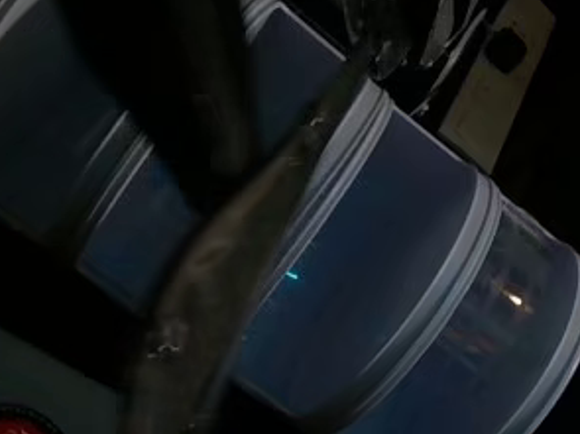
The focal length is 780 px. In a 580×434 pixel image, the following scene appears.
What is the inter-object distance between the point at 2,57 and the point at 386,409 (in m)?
0.30

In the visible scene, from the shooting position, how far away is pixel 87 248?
1.596ft

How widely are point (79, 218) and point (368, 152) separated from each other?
177 mm

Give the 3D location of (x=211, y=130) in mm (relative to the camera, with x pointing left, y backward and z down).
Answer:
(8, -83, -9)

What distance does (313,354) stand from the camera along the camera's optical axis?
487 mm

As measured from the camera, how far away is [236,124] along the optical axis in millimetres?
84

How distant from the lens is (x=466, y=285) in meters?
0.48

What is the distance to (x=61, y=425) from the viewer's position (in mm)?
329

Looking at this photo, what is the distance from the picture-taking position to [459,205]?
499 millimetres

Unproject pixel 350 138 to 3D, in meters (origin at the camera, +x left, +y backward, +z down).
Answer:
(-0.038, -0.481, -0.046)

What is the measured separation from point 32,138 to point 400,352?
0.25 metres

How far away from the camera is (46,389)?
337mm

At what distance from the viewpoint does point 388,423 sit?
496mm

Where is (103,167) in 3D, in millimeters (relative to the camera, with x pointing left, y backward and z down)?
(103, -459, -26)

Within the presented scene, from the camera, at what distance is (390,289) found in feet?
1.57
